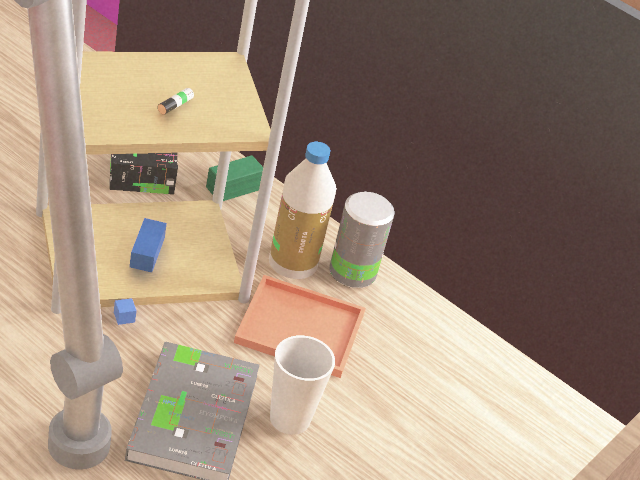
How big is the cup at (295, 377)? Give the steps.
Physical size ≈ 11.9 cm
Edges: (275, 427), (313, 338)
Size in pixels = √((313 - 275)² + (427 - 338)²) = 97 px
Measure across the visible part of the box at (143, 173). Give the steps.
Physical size ≈ 9.1 cm
Edges: (110, 173), (176, 173)
Size in pixels = 176 - 110 = 66 px
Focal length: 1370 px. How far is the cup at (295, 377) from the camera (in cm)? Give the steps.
Distance = focal length × physical size / size in pixels = 1370 × 11.9 / 97 = 168.1 cm
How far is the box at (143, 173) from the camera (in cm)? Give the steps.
Distance = focal length × physical size / size in pixels = 1370 × 9.1 / 66 = 188.9 cm
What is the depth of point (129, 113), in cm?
161.4
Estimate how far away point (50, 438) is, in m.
1.54
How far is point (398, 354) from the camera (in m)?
1.77
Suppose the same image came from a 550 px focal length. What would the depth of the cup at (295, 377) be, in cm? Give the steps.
Distance = focal length × physical size / size in pixels = 550 × 11.9 / 97 = 67.5 cm
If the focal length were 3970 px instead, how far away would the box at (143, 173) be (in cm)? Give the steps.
Distance = focal length × physical size / size in pixels = 3970 × 9.1 / 66 = 547.4 cm
